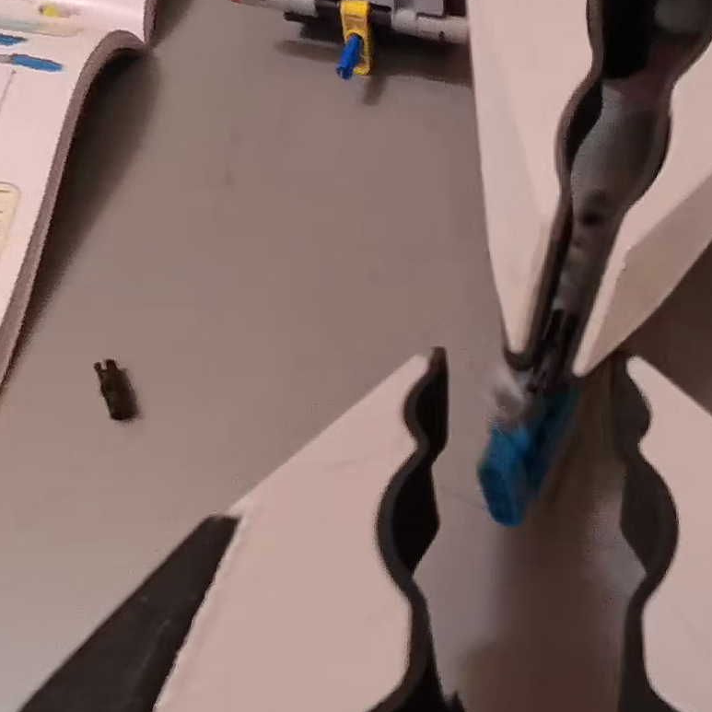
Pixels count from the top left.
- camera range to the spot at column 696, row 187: 11.4 centimeters.
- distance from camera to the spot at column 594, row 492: 17.5 centimeters.
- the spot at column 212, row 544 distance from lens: 9.3 centimeters.
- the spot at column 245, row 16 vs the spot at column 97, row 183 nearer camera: The spot at column 97, row 183.
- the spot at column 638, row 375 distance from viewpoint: 11.5 centimeters.
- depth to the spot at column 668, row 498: 8.8 centimeters.
